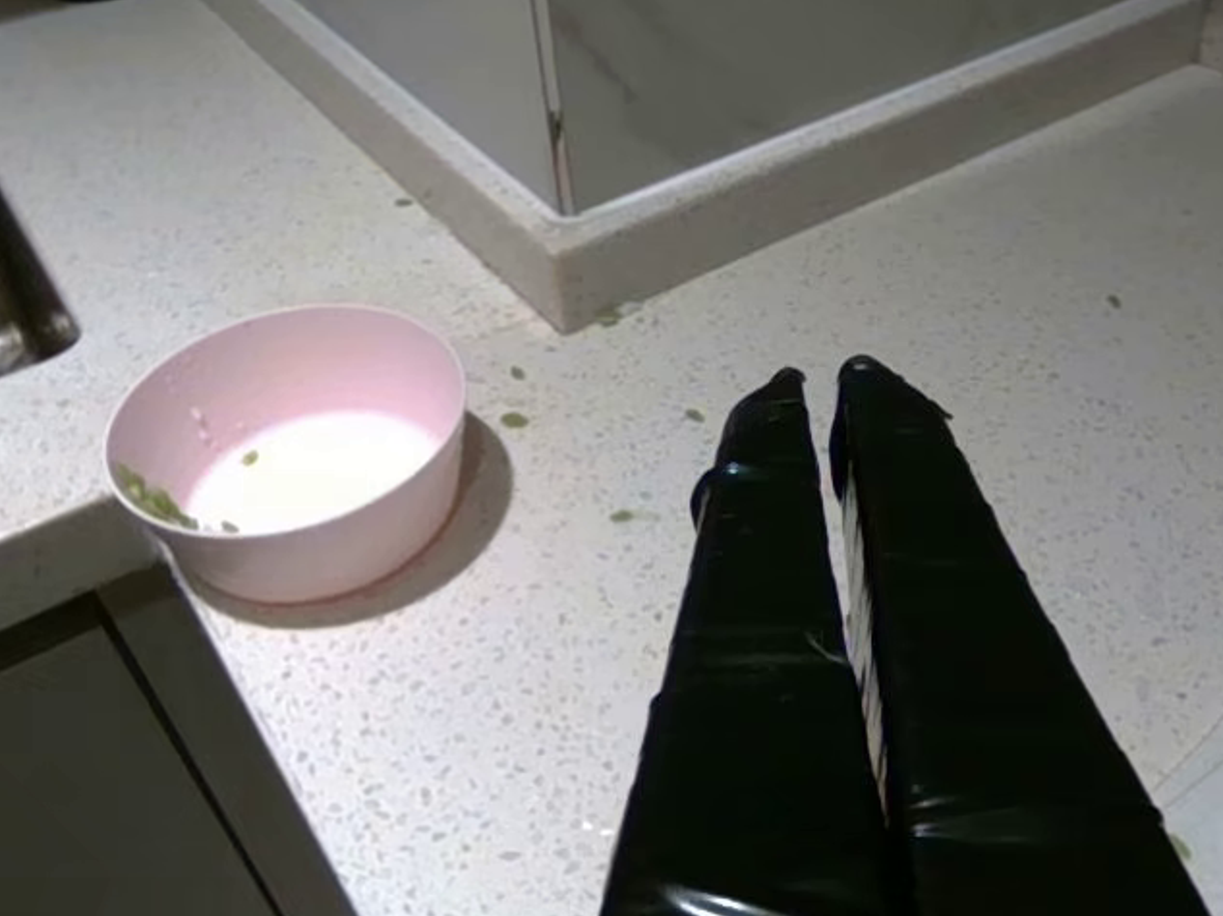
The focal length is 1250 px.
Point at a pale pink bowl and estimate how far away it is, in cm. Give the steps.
Position in the image: (313, 395)
Opposite edges: (107, 454), (458, 454)
Span in the image = 458 - 107 = 351 px
Real span ≈ 12.3 cm
Depth = focal length × real span / span in the image = 1250 × 12.3 / 351 = 43.8 cm
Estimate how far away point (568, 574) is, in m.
0.427
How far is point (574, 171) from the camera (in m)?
0.502
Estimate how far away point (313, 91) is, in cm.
66.8
